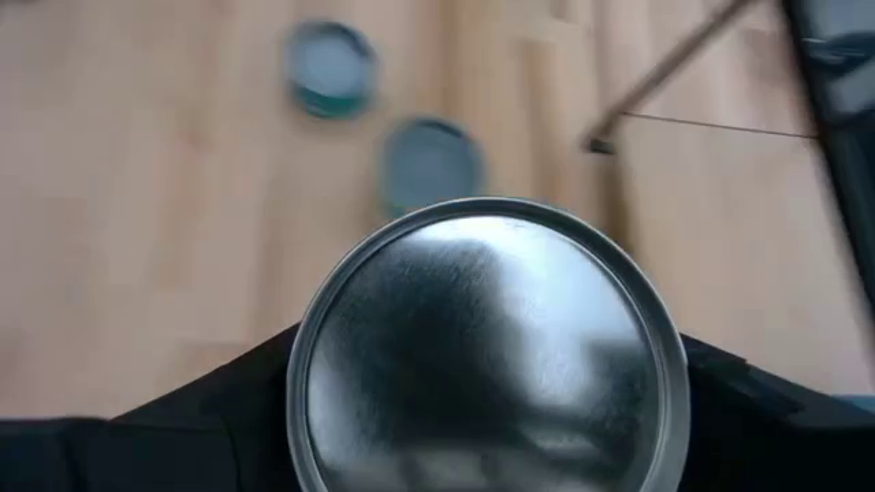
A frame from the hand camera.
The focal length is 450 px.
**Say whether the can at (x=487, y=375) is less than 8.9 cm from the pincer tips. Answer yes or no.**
Yes

